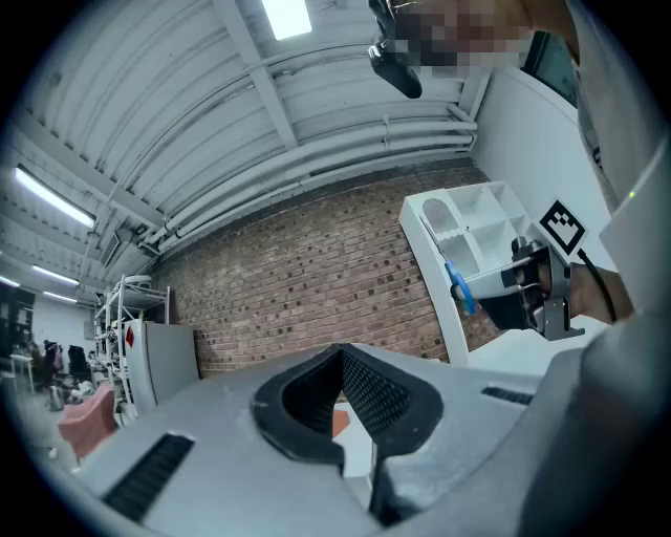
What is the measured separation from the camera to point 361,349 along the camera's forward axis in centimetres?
9.9

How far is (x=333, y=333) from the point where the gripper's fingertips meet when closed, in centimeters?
104.4

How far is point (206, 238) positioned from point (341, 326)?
1833 mm

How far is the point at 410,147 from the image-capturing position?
1.170m

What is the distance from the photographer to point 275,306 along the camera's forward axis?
46.90 inches

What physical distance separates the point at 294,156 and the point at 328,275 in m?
0.967

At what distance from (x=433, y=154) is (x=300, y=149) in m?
1.397

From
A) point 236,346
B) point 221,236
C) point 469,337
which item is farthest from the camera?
point 221,236

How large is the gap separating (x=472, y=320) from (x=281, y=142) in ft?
7.215

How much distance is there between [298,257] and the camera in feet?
4.206

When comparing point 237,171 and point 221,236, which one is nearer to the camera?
point 237,171

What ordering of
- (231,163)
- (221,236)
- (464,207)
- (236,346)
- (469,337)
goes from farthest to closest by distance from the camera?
(221,236)
(231,163)
(236,346)
(464,207)
(469,337)

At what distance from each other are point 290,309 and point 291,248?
0.516m

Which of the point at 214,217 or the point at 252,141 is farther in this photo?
the point at 214,217

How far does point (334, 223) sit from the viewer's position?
1.318 meters

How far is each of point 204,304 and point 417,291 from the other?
76.36 inches

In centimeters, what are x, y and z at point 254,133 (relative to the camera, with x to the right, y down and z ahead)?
(-74.1, -120.4, 107.5)

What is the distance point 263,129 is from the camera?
3.509 ft

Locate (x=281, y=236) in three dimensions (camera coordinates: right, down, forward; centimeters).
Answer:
(-49.7, -27.9, 136.9)

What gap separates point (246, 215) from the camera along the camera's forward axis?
1.534 metres

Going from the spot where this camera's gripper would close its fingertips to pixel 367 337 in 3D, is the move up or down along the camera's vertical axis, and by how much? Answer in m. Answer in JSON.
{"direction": "down", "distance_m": 0.427}

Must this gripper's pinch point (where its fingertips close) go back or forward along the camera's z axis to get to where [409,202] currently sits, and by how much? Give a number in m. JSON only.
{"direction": "forward", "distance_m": 0.798}

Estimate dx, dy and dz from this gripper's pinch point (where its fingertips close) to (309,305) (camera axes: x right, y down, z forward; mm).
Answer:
(-208, 233, 1041)

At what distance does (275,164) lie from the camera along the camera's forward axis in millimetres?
1069

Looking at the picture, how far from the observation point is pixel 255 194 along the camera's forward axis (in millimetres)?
1288

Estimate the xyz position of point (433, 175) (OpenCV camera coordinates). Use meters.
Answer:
(0.980, -0.931, 1.326)
